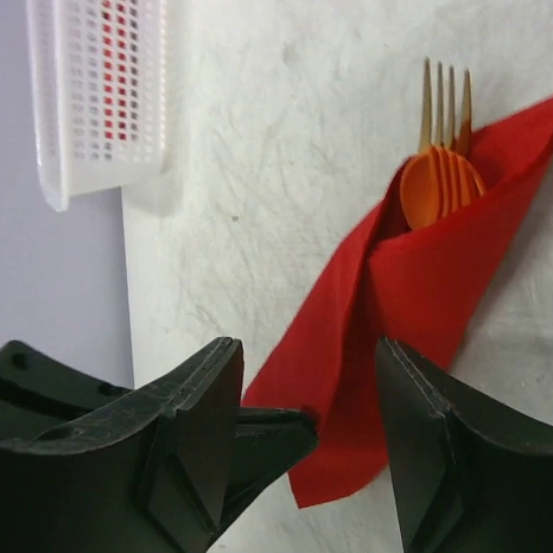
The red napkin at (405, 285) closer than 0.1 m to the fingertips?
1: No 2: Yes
2
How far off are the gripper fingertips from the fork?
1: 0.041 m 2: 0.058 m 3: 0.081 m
3
